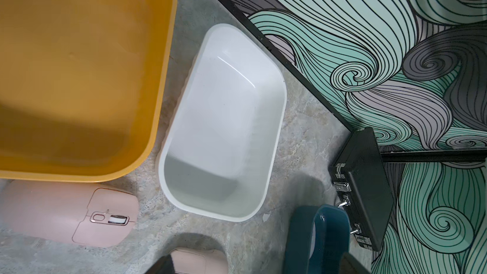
Hooking the yellow bin at (75,27) and towing it leftward across the picture would take it which way, away from the centre or toward the centre? -> away from the centre
Going by the picture, should the yellow bin at (75,27) be shifted right or left to make it less off-centre? -> right
